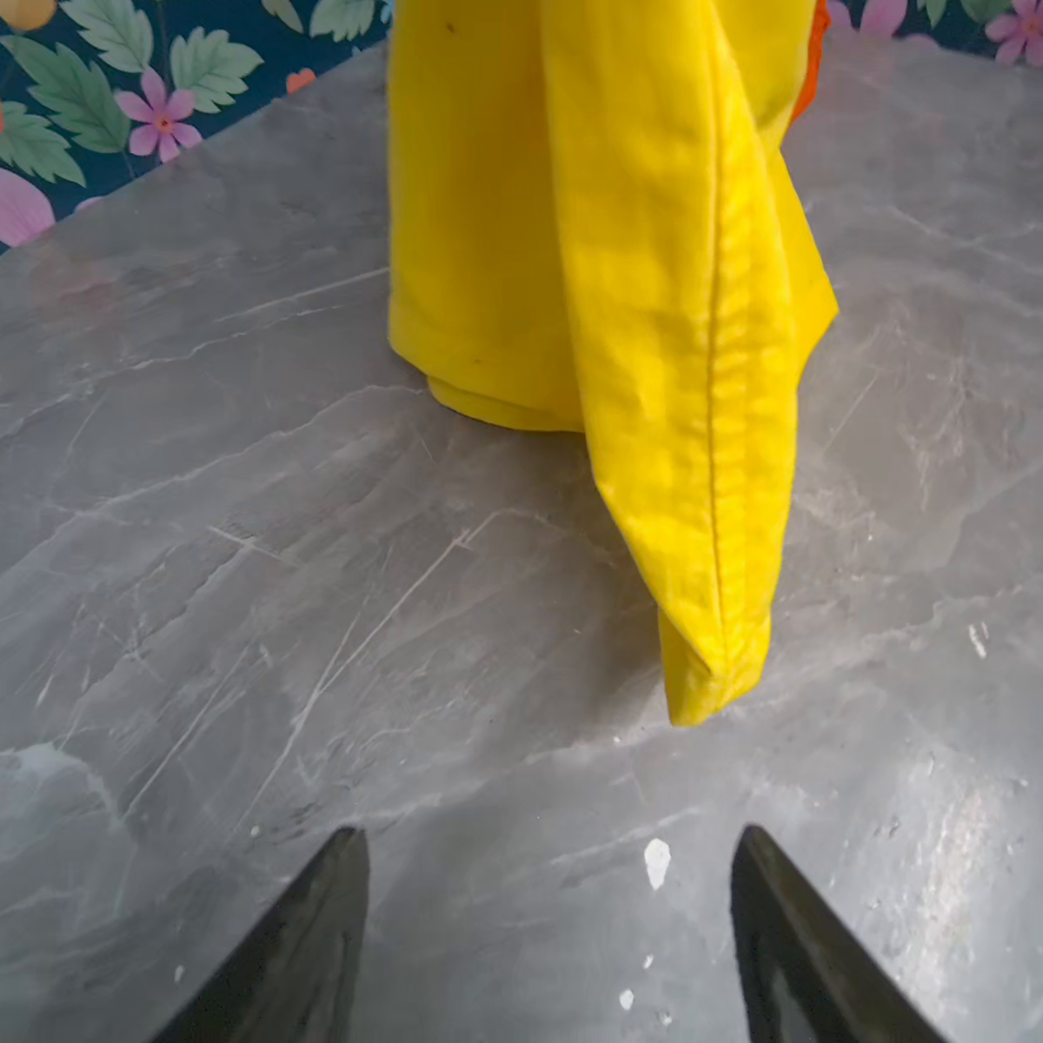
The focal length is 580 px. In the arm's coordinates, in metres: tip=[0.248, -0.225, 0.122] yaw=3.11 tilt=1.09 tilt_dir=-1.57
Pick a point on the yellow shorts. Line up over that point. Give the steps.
Yellow shorts: pixel (609, 227)
Where the gripper would land: (568, 919)
Gap right in the image ≈ 0.017 m
Gap up in the image ≈ 0.109 m
Image right, in the arm's axes = (cos(yaw), sin(yaw)) = (cos(3.11), sin(3.11)) = (-1.000, 0.032)
Image up, in the arm's axes = (-sin(yaw), cos(yaw)) = (-0.032, -1.000)
Move = gap right × image right + gap up × image up = 0.017 × (-1.000, 0.032) + 0.109 × (-0.032, -1.000) = (-0.020, -0.108) m
New position = tip + move = (0.248, -0.225) + (-0.020, -0.108) = (0.228, -0.333) m
Length of the move = √((-0.020)² + (-0.108)²) = 0.110 m
Lined up already (within 0.02 m)? 0.110 ≥ 0.02, so no
